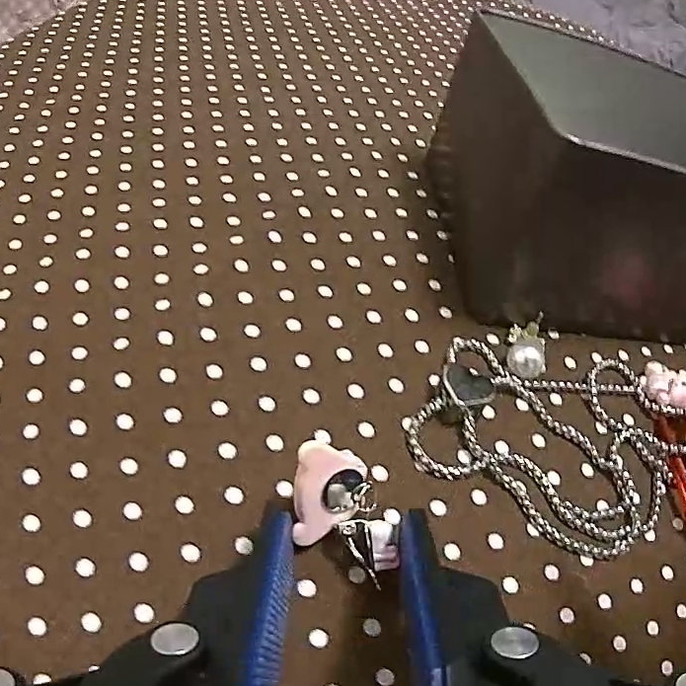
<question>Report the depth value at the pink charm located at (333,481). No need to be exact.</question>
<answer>Roughly 12 centimetres from the viewpoint.</answer>
